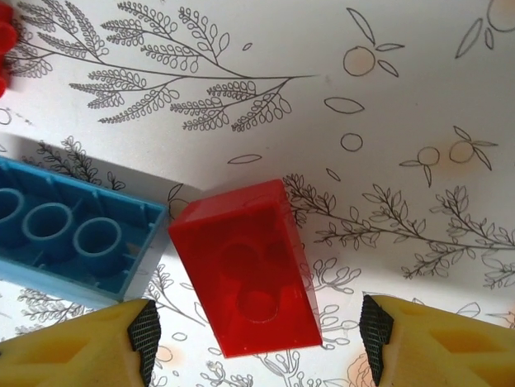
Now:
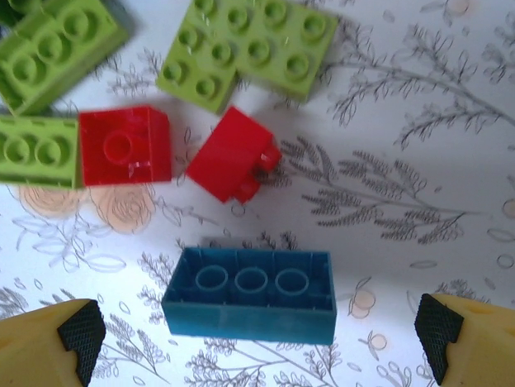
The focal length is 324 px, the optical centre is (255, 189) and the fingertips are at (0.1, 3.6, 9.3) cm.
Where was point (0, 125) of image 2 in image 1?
out of view
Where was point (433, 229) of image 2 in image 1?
[250, 108]
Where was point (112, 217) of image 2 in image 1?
out of view
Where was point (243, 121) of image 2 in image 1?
out of view
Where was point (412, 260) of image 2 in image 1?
[229, 156]
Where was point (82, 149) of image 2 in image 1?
out of view
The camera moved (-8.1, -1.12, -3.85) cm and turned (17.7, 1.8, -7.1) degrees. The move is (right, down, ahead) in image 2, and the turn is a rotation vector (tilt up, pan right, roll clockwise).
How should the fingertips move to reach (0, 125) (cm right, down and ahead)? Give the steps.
In image 1: out of view, so can't triangulate
Depth ≈ 15.0 cm
Right of the camera ≈ -12.0 cm
Down from the camera ≈ -3.0 cm
Offset = (right, down, depth) - fingertips = (-12.0, -3.0, 15.0) - (0.1, 3.6, 9.3) = (-12.1, -6.6, 5.7) cm
Is that point where the fingertips would close? no
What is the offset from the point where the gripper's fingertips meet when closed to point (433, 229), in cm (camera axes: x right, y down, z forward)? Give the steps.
In image 1: (250, 108)
Lens distortion: small
Without the rotation = (250, 108) rotated by (-17.7, -1.8, 7.1) degrees = (244, 209)
Disparity in x = 244 - 433 = -189 px
Pixels from centre = 244 - 255 = -11 px
Depth = (focal length * move right - pixels from centre * move ahead) / disparity = (324 * (-8.1) - (-11) * (-3.85)) / (-189) = (-2624.4 - 42.35) / (-189) = -2666.75 / (-189) = 14.1 cm
Right of the camera = (x - centre x) * depth / focal length = (433 - 255) * 14.1 / 324 = 7.7 cm
Down from the camera = (y - centre y) * depth / focal length = (229 - 189) * 14.1 / 324 = 1.7 cm
Offset = (right, down, depth) - fingertips = (7.7, 1.7, 14.1) - (0.1, 3.6, 9.3) = (7.6, -1.9, 4.8) cm
Is that point where the fingertips would close? no
